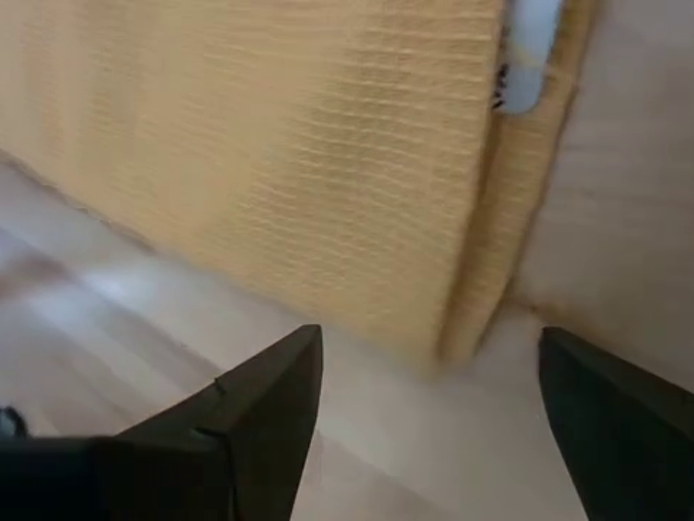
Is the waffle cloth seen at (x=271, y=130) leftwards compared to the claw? Yes
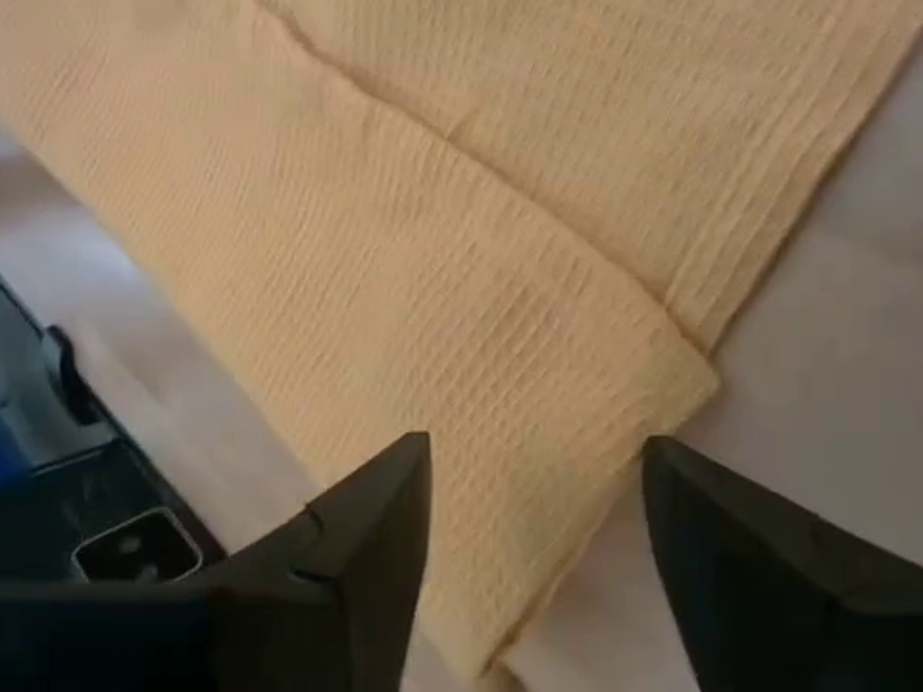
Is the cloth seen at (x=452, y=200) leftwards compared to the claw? Yes
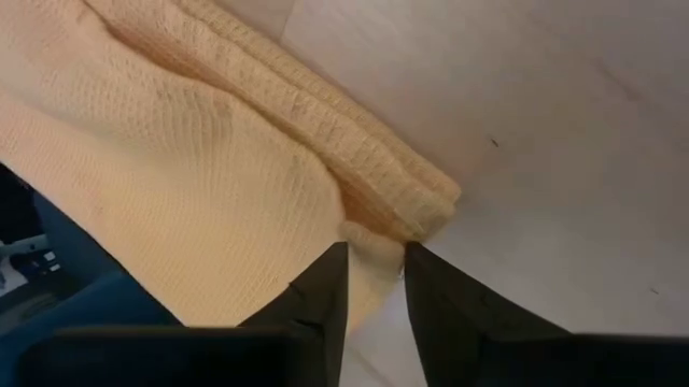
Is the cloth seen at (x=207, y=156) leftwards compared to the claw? Yes
